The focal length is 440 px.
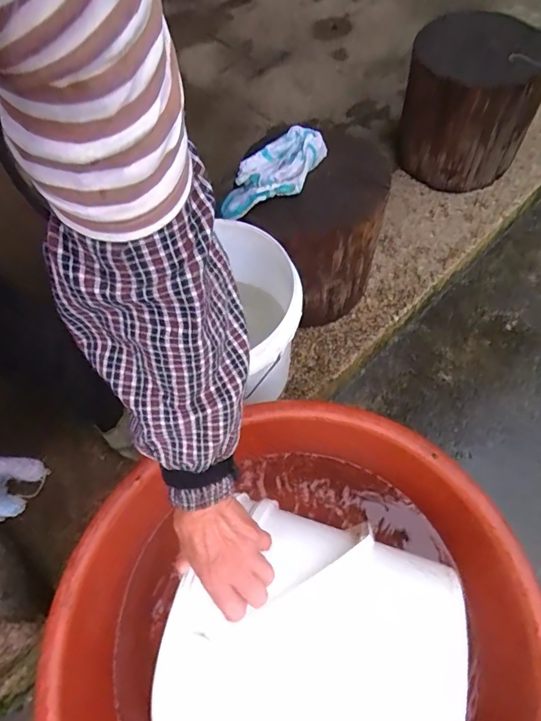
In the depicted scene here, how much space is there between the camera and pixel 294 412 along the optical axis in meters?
0.587

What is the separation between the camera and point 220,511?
410 millimetres

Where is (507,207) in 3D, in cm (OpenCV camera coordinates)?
(55.2, -35.8, 102.5)

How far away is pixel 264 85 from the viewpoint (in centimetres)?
150.9

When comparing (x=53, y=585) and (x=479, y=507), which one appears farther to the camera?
(x=53, y=585)

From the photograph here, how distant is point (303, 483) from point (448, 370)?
0.446m

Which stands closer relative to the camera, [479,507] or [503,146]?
[479,507]

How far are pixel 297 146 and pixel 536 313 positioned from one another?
661mm

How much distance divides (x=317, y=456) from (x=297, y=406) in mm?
126

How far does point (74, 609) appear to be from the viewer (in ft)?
1.647

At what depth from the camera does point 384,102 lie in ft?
4.134

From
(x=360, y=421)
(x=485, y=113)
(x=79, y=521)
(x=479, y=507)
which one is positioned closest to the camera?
(x=479, y=507)

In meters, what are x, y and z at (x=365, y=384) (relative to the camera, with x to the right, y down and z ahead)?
(0.198, 0.049, 0.916)

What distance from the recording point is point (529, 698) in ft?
1.445

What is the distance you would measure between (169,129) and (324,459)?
0.545 meters

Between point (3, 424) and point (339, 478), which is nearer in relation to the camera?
point (339, 478)

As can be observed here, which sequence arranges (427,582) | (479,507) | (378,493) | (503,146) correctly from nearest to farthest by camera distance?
(427,582)
(479,507)
(378,493)
(503,146)

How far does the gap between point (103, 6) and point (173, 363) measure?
182mm

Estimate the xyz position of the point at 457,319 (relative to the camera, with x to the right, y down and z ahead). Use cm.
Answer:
(40.6, -8.8, 95.2)

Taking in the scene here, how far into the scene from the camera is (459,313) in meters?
1.023

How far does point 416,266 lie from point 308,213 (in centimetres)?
29.9

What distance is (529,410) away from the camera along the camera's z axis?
2.861 feet

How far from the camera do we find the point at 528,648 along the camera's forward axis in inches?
17.92
